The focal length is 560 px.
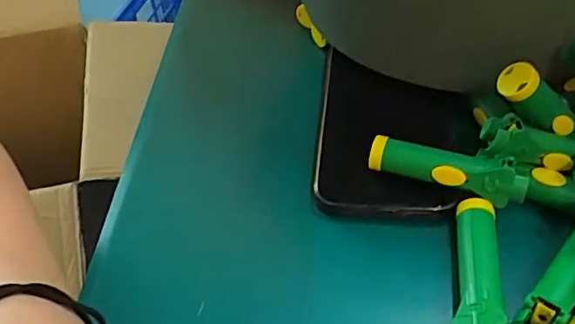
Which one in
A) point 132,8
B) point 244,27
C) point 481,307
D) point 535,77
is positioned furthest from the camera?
point 132,8

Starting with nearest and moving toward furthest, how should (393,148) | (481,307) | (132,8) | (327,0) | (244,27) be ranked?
(481,307) → (393,148) → (327,0) → (244,27) → (132,8)

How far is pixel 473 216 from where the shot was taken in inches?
11.25

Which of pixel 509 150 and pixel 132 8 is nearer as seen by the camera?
pixel 509 150

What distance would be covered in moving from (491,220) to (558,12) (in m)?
0.106

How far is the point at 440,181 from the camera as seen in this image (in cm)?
29.2

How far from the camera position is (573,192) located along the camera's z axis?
0.946 feet

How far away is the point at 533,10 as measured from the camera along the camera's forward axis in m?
0.268

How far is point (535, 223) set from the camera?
300 mm

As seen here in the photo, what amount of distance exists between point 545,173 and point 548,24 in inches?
3.05

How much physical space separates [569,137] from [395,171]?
95 mm

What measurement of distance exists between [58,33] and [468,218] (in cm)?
73.7

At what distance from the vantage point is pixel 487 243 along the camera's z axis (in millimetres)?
276

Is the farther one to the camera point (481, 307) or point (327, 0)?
point (327, 0)

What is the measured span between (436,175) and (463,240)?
3.6 cm

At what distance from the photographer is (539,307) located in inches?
9.76

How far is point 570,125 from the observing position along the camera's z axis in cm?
29.8

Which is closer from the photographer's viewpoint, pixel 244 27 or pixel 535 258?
pixel 535 258

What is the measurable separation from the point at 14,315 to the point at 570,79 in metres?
0.304

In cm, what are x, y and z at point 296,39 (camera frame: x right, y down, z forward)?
(0.9, -11.9, 54.3)

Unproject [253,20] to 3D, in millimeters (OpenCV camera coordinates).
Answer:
(-33, -134, 527)

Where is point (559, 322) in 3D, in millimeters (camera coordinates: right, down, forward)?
(117, 69, 240)

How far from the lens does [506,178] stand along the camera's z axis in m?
0.280
